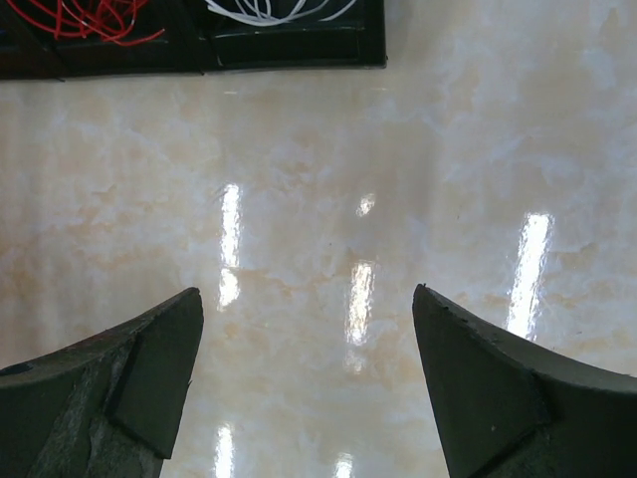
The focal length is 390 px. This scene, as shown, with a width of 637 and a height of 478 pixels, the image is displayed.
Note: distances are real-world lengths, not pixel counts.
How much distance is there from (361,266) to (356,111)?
10.5 centimetres

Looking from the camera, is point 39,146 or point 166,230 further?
point 39,146

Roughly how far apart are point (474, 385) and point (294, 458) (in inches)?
10.45

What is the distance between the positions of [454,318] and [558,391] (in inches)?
1.87

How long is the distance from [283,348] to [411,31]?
0.238m

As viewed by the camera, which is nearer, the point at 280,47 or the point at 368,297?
the point at 280,47

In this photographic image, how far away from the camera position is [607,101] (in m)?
0.219

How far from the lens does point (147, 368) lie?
97 mm

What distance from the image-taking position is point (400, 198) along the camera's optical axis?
0.260 m

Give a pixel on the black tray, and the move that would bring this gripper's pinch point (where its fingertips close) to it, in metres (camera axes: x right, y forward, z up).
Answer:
[289,50], offset (-0.014, 0.080, 0.133)

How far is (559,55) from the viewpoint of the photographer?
222 millimetres

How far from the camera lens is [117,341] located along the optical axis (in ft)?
0.297

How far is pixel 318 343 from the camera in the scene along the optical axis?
29.2cm

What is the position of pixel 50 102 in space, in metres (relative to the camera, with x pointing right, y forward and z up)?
(-0.230, 0.331, 0.120)

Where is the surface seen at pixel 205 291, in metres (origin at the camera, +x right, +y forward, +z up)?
(-0.091, 0.314, -0.039)

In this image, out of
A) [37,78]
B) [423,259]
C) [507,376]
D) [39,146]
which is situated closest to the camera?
[507,376]

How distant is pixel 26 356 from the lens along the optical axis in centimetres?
38.4

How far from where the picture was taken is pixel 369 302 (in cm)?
27.6
